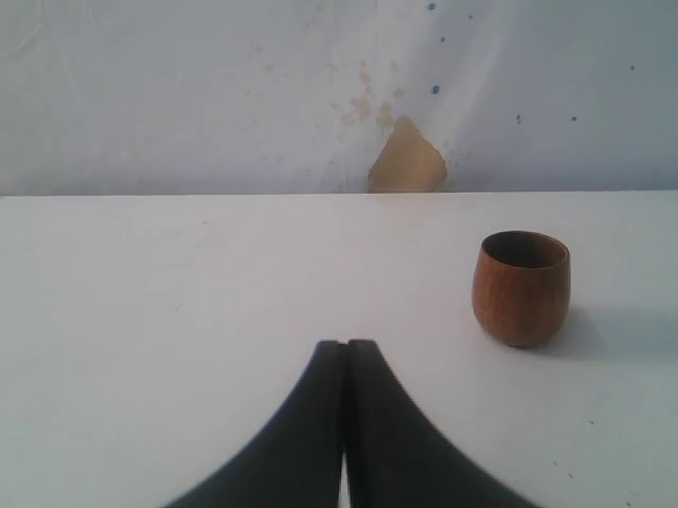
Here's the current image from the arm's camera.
How far from the camera would you say the surface at x=617, y=262 is in centimetres? 51.3 centimeters
What depth does the camera see the surface at x=245, y=215 at in centimetres? 66.0 centimeters
Of the surface at x=43, y=348 and the surface at x=142, y=18, which one is farther from the camera? the surface at x=142, y=18
